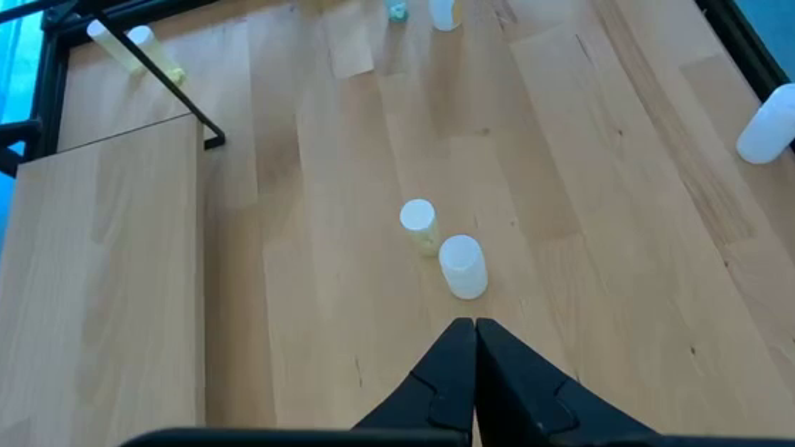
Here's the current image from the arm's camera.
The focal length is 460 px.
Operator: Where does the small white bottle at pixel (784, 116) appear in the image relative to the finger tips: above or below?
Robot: above
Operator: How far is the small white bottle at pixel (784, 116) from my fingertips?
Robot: about 364 mm
